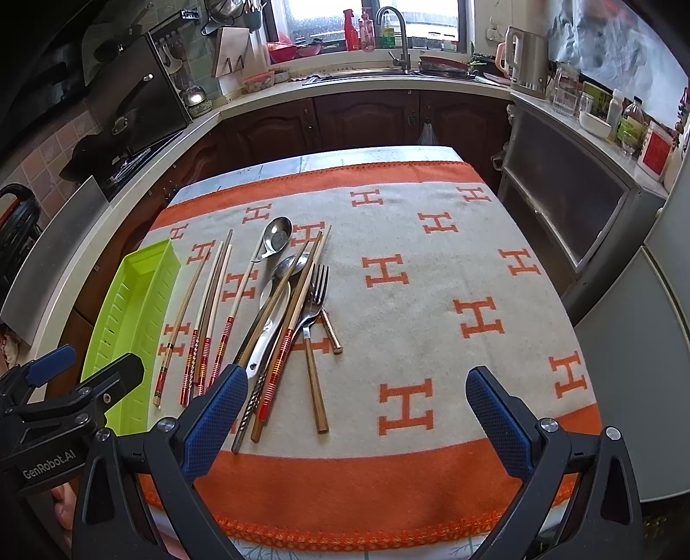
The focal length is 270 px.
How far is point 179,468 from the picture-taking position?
0.047 metres

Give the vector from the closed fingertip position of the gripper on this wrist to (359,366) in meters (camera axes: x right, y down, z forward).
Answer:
(0.001, 0.027, 0.106)

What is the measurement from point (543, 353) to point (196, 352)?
1.219 ft

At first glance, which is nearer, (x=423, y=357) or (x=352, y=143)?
(x=423, y=357)

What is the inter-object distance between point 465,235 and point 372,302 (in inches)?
6.41

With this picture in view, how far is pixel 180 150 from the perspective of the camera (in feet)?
1.754

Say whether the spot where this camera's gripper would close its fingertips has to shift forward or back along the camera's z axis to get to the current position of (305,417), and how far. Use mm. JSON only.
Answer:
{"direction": "forward", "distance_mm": 81}

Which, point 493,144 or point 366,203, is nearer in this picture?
point 366,203

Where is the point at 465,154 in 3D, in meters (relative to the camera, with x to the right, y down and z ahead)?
(0.437, -0.573, 0.886)

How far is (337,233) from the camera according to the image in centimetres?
34.4

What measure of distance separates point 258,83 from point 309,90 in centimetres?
44.0

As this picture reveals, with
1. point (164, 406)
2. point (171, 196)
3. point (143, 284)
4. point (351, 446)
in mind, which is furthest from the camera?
point (171, 196)

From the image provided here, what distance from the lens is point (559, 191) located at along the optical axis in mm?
583

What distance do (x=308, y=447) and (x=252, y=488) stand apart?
0.068 meters

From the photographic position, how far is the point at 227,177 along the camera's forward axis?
51.6 cm

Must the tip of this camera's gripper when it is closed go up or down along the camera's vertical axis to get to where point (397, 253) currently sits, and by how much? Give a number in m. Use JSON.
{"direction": "up", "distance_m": 0.089}

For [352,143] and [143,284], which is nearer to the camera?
[143,284]

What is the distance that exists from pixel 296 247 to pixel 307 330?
128 mm

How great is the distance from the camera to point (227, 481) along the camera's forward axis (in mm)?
174

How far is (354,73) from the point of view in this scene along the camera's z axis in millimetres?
927

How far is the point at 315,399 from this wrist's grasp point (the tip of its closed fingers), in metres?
0.107

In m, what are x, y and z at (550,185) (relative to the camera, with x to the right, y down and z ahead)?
(0.615, -0.353, 0.622)

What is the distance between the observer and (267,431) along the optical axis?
0.203 metres

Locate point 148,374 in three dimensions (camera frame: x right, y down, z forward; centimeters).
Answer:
(-24.8, 9.2, 23.2)

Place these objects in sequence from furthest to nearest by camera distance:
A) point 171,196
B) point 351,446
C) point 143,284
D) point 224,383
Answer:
point 171,196
point 143,284
point 351,446
point 224,383

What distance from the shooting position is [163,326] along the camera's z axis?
0.923ft

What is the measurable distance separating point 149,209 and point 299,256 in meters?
0.496
